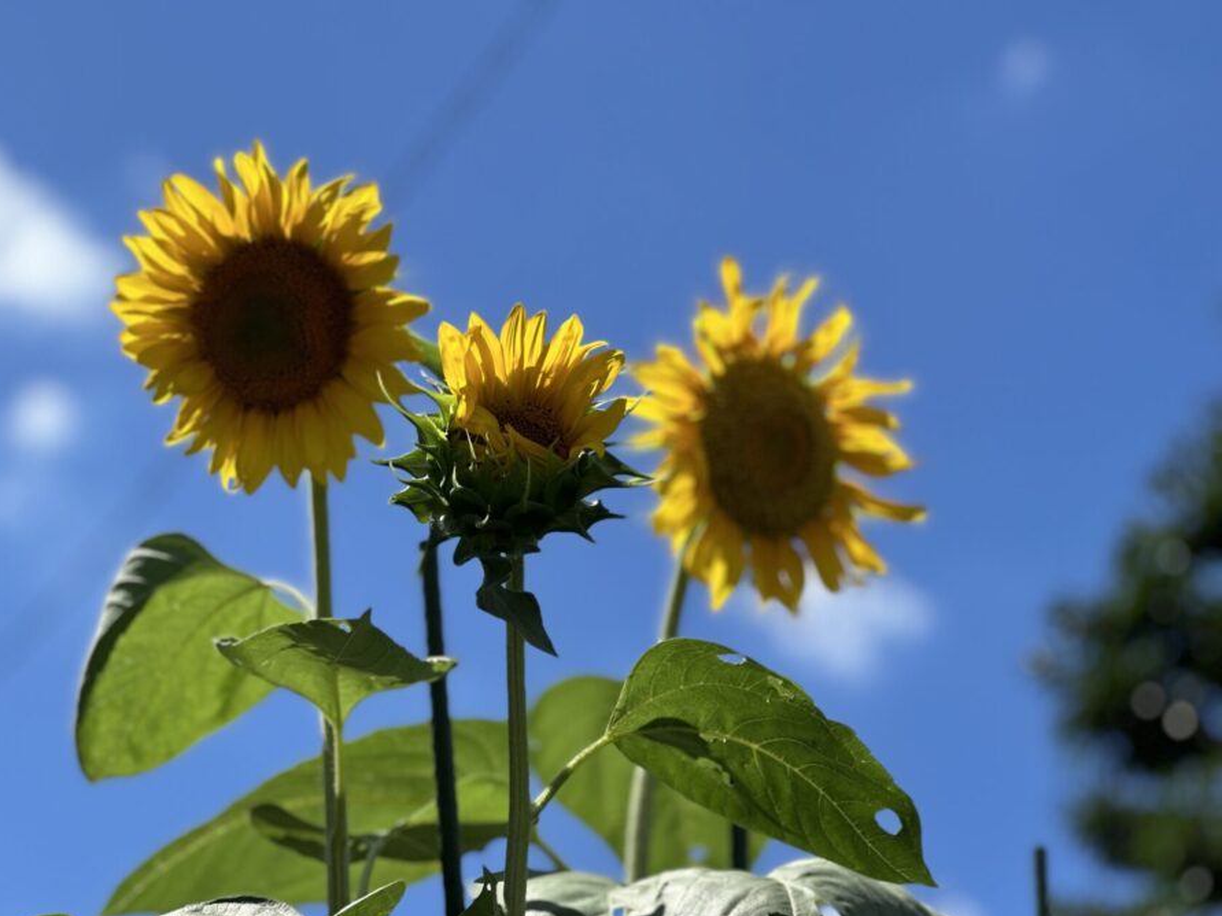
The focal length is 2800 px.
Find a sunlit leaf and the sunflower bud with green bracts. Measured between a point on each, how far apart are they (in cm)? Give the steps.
Sunlit leaf: pixel (765, 758), depth ≈ 138.3 cm
Sunflower bud with green bracts: pixel (516, 449), depth ≈ 128.7 cm
Difference in the image plane ≈ 19.4 cm
Depth difference = 138.3 − 128.7 = 9.6 cm
Distance = √(difference in the image plane² + depth difference²) = √(19.4² + 9.6²) = 21.6 cm
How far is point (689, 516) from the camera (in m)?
2.02
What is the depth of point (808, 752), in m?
1.37
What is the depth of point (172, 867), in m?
1.72
